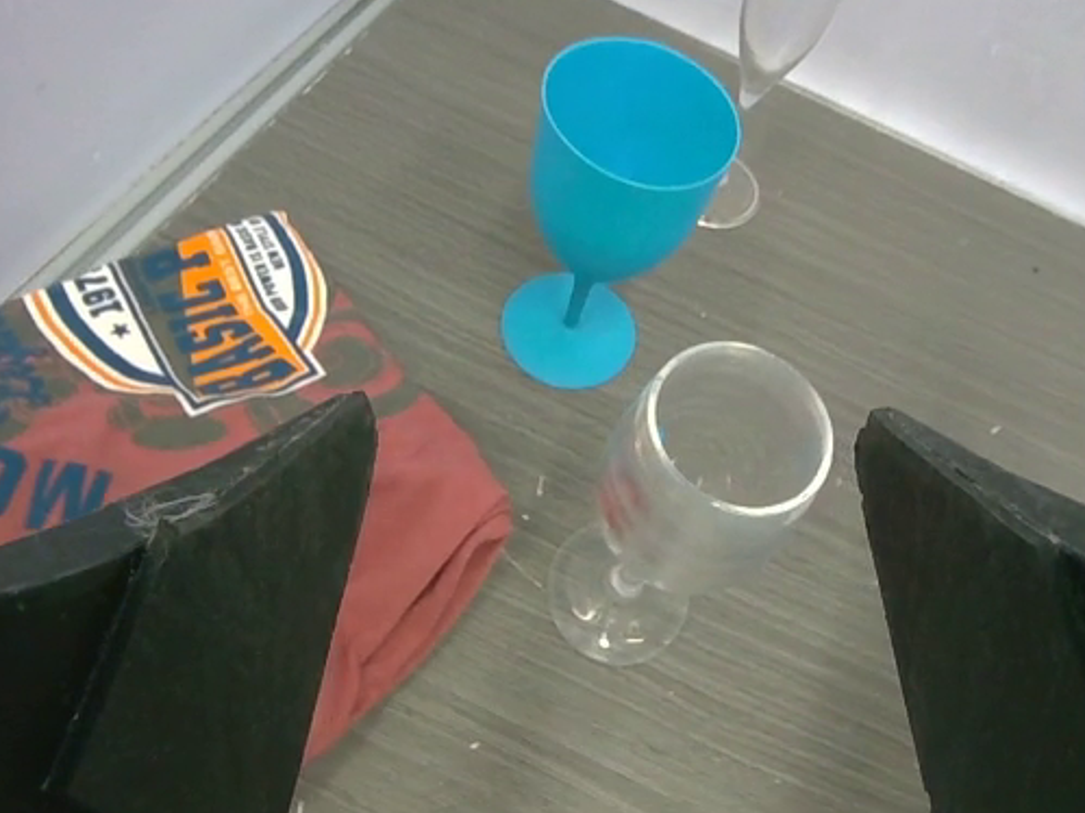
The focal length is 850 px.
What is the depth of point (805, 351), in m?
0.499
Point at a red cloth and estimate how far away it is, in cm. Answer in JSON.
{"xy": [116, 379], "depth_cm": 36.1}
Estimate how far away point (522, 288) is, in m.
0.475
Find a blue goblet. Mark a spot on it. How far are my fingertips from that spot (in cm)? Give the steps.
Where the fingertips would meet: at (613, 421), depth ≈ 14.9 cm
Blue goblet: at (638, 135), depth ≈ 38.9 cm
Forward = object depth − fingertip depth = 38.9 − 14.9 = 24.0 cm
Right of the fingertips ≈ 0.8 cm
Down from the fingertips ≈ -10.3 cm
Total distance = √(forward² + right² + down²) = √(24.0² + 0.8² + (-10.3)²) = 26.1 cm
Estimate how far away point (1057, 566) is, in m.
0.082
